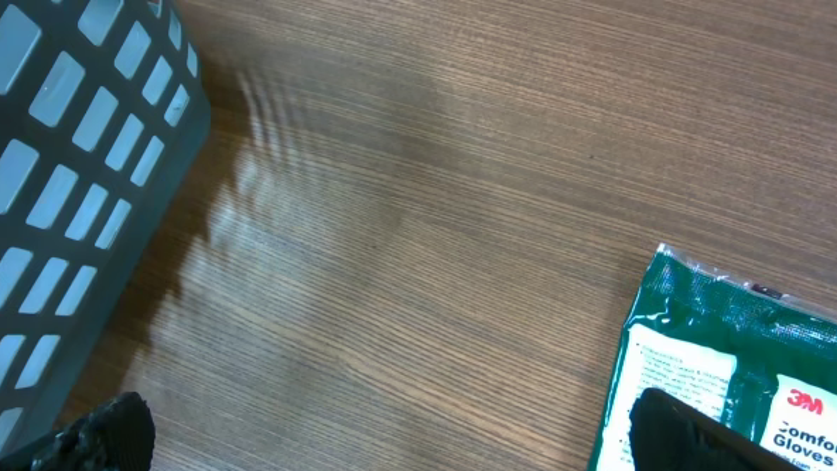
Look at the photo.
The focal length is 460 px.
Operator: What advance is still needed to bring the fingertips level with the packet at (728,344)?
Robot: 12.0 centimeters
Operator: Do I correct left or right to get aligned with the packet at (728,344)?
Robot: right
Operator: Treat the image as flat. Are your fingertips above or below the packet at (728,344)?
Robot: below
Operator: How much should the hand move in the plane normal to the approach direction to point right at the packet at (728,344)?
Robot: right 17.3 centimeters and down 7.1 centimeters
